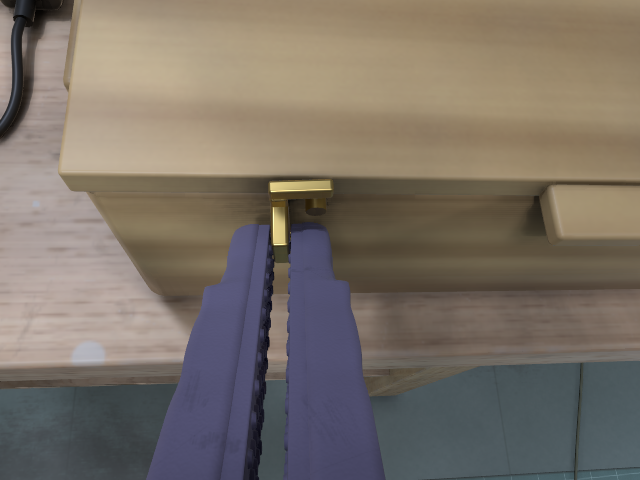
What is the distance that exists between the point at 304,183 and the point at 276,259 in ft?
0.089

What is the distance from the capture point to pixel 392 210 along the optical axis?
17.8cm

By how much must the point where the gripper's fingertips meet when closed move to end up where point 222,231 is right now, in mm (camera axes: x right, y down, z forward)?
(-22, -6, 20)

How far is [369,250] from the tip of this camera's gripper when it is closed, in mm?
56

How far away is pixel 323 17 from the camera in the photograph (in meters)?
0.173

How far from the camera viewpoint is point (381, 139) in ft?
0.523

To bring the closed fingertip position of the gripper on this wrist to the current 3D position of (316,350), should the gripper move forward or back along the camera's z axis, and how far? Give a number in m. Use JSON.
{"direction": "back", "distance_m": 0.064}

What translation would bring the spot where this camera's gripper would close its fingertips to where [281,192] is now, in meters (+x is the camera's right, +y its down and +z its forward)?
(0.001, -0.015, -0.020)

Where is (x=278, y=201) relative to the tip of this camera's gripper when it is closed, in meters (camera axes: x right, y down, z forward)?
(0.000, -0.013, -0.015)

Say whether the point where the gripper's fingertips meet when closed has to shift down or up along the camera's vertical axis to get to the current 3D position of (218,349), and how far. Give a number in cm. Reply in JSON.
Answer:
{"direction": "down", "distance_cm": 1.9}

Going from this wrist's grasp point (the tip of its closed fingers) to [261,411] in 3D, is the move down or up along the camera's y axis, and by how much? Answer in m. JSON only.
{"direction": "down", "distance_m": 0.031}

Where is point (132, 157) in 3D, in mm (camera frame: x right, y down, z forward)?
(-51, -23, 148)

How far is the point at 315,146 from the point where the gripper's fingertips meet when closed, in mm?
33

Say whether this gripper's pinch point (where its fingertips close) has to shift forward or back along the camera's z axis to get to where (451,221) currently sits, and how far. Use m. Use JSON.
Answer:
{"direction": "forward", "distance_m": 0.021}

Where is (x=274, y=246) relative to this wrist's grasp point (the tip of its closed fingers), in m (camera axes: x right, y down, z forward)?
(-0.001, -0.001, -0.015)

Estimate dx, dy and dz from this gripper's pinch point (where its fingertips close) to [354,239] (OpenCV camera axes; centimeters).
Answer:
(2.5, -0.3, 3.4)

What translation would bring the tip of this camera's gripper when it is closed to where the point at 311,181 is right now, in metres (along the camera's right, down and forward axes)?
(0.009, -0.019, -0.019)

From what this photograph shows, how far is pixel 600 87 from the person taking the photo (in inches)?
6.94
